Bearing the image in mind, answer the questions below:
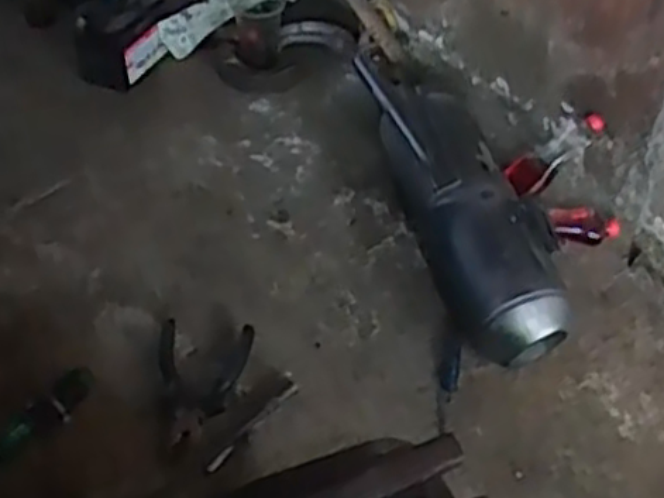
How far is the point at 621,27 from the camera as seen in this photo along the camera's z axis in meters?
1.013

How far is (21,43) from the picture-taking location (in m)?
1.289

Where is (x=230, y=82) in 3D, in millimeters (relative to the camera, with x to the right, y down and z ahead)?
(-132, -217, 1222)

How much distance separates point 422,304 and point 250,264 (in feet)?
0.630

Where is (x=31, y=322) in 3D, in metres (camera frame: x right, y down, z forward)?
(-0.307, 0.075, 0.970)

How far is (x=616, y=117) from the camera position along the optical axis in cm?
105.4

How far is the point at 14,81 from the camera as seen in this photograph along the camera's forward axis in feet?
4.260

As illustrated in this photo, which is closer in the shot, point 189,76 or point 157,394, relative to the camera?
point 157,394

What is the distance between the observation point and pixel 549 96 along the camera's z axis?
1.128 meters

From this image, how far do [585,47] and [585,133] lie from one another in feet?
0.328

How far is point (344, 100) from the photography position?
3.937 ft

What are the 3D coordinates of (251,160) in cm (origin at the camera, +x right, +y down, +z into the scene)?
(-9.6, -10.6, 112.0)

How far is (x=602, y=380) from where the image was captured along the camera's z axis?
0.961 metres

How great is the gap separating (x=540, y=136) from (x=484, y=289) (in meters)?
0.323

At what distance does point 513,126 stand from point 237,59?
0.370 metres

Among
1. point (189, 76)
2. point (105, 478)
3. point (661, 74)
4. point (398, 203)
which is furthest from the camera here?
point (189, 76)

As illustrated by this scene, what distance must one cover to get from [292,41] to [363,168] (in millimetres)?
245

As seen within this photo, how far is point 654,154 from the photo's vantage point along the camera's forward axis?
104.2cm

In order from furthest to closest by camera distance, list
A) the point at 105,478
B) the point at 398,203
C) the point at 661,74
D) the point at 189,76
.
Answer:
1. the point at 189,76
2. the point at 398,203
3. the point at 661,74
4. the point at 105,478

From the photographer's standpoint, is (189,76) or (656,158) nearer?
(656,158)

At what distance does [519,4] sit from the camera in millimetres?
1097

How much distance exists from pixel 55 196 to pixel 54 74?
0.904ft

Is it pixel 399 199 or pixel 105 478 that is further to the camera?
pixel 399 199
